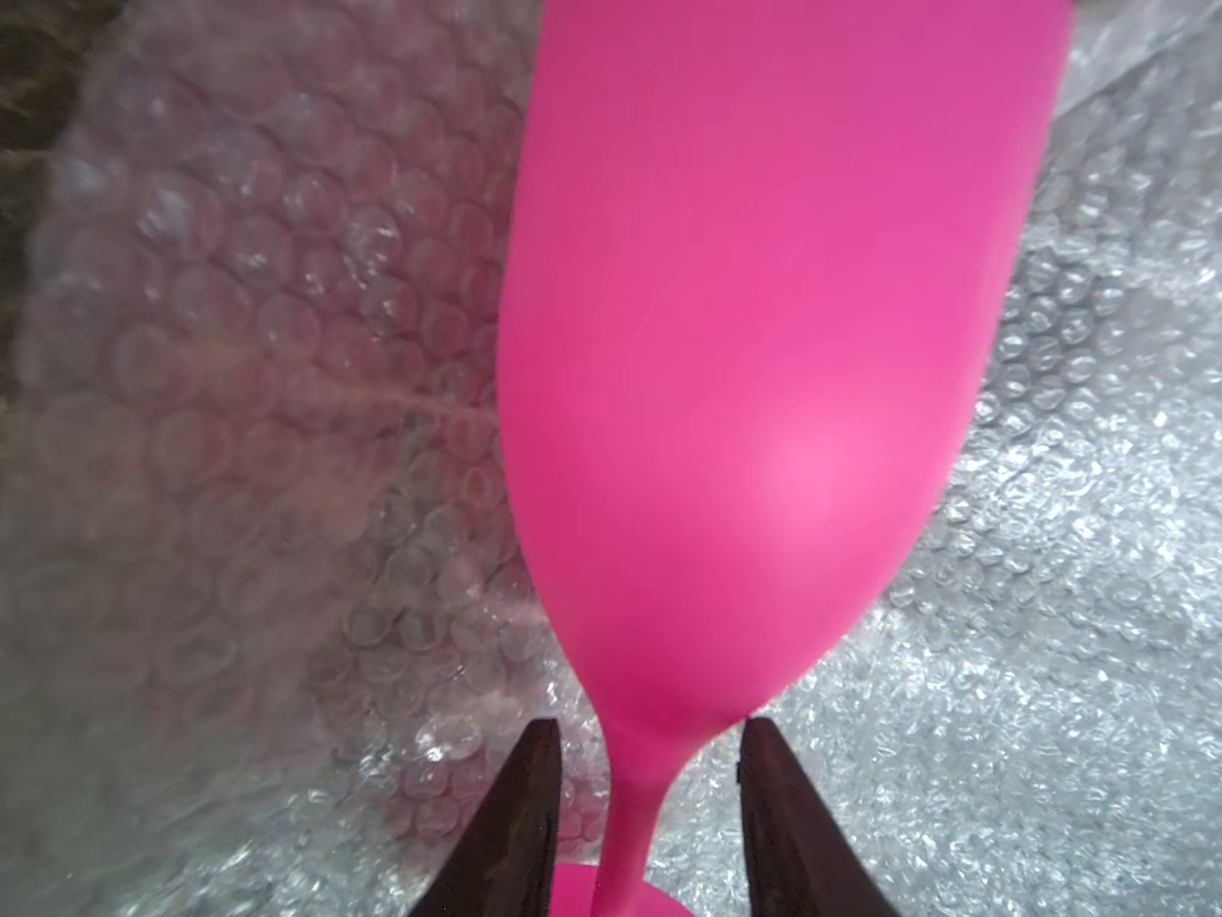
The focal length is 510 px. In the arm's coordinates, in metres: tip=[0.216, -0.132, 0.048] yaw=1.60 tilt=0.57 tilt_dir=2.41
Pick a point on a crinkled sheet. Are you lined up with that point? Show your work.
Crinkled sheet: at (266, 666)
Where the gripper would land: (649, 747)
Gap right in the picture ≈ -0.069 m
Gap up in the picture ≈ 0.010 m
Picture right, in the arm's axes = (cos(yaw), sin(yaw)) = (cos(1.60), sin(1.60)) = (-0.029, 1.000)
Picture up, in the arm's axes = (-sin(yaw), cos(yaw)) = (-1.000, -0.029)
Move = gap right × picture right + gap up × picture up = -0.069 × (-0.029, 1.000) + 0.010 × (-1.000, -0.029) = (-0.008, -0.069) m
Goal = tip + move = (0.216, -0.132) + (-0.008, -0.069) = (0.208, -0.201) m
Length of the move = √((-0.008)² + (-0.069)²) = 0.069 m
Lined up (within 0.02 m)? 0.069 ≥ 0.02, so no
